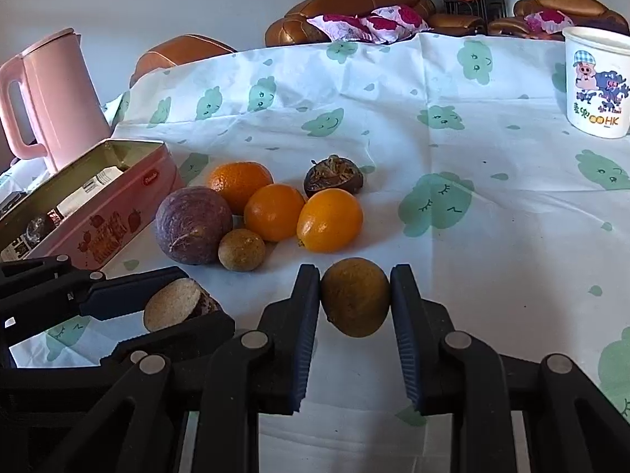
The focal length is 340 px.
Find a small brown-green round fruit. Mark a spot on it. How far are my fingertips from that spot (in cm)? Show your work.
Where the fingertips would meet: pixel (354, 280), depth ≈ 12.9 cm
Small brown-green round fruit: pixel (355, 299), depth ≈ 10.9 cm
Forward = object depth - fingertip depth = 10.9 - 12.9 = -2.0 cm
Right of the fingertips ≈ 0.0 cm
Down from the fingertips ≈ 0.1 cm
Straight-line distance = √(forward² + right² + down²) = √((-2.0)² + 0.0² + 0.1²) = 2.0 cm
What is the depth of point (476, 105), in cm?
35.5
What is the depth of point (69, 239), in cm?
18.0
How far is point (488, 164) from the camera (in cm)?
25.1
